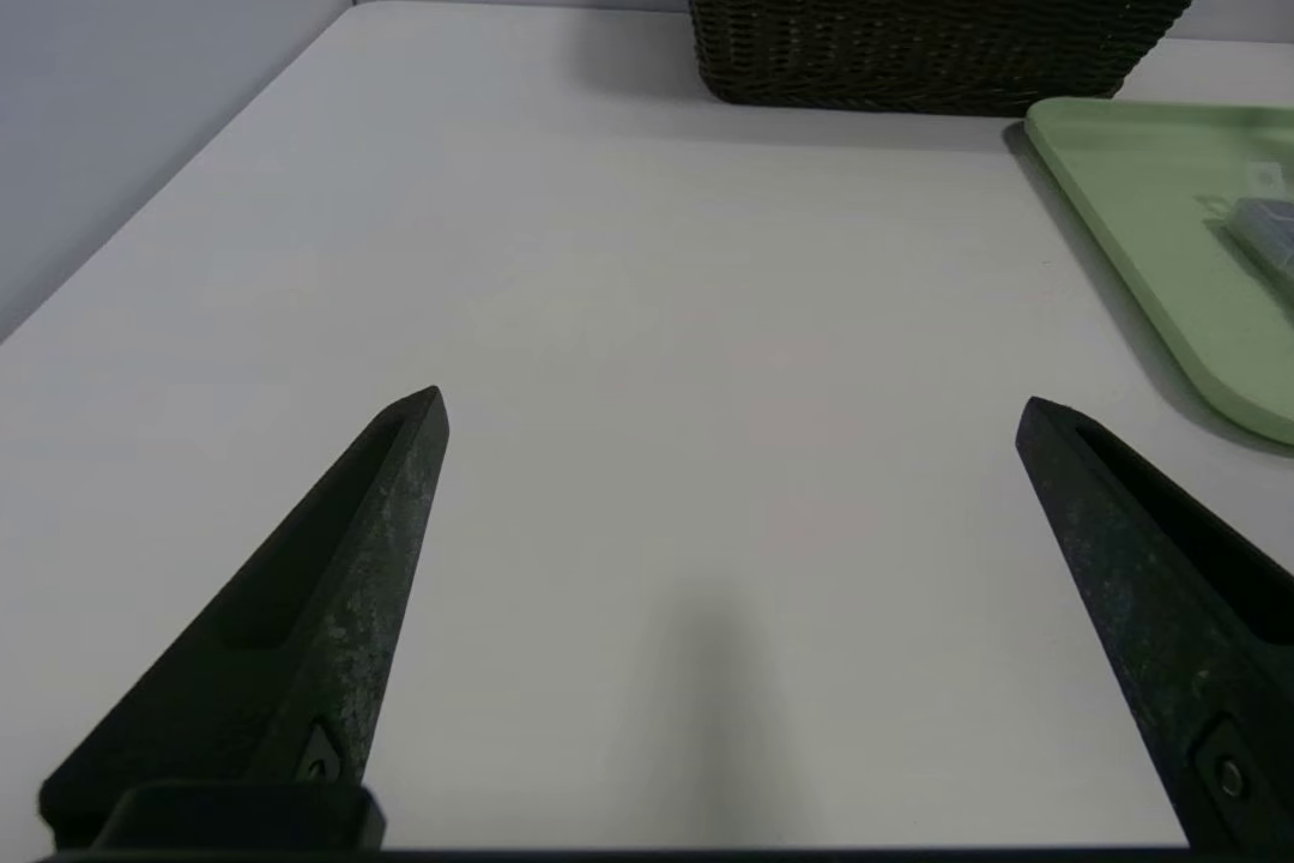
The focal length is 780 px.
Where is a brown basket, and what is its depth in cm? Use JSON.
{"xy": [862, 55], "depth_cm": 40.9}
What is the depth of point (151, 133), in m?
0.365
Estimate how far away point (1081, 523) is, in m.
0.106
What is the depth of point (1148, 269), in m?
0.327
